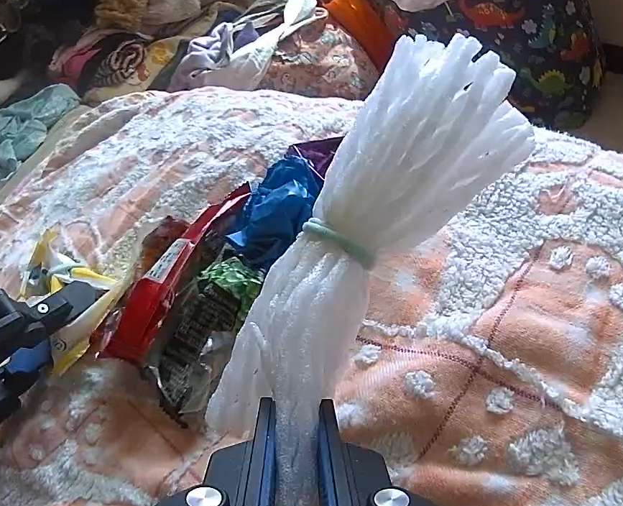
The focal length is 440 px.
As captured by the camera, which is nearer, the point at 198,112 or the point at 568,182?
the point at 568,182

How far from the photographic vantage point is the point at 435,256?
0.588 ft

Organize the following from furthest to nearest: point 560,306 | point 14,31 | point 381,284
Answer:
point 14,31 → point 381,284 → point 560,306

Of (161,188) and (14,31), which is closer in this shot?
(161,188)

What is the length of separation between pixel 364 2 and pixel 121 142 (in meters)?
1.201

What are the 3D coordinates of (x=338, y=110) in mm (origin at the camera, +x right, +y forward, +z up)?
(20, 315, 106)

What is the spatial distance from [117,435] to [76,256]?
17.3 cm

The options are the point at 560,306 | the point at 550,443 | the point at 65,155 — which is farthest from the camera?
the point at 65,155

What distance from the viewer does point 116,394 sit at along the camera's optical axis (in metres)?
0.196

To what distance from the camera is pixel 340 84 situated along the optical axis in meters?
1.270

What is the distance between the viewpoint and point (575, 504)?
0.316 feet

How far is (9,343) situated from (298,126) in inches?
8.85

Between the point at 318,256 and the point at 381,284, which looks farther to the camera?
the point at 381,284

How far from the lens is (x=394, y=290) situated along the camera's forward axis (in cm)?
17.4

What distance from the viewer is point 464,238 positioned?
0.180 meters

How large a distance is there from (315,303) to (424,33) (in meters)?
1.063

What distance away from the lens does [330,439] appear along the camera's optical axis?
9.2 centimetres

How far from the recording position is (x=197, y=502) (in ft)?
0.229

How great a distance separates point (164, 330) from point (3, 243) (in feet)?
1.508

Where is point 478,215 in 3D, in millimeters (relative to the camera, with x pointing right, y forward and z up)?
(76, 190, 18)

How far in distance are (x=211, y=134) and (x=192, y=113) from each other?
4.52 inches

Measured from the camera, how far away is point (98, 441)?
18.1 centimetres

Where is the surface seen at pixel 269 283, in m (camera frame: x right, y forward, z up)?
(-0.012, 0.126, -0.009)
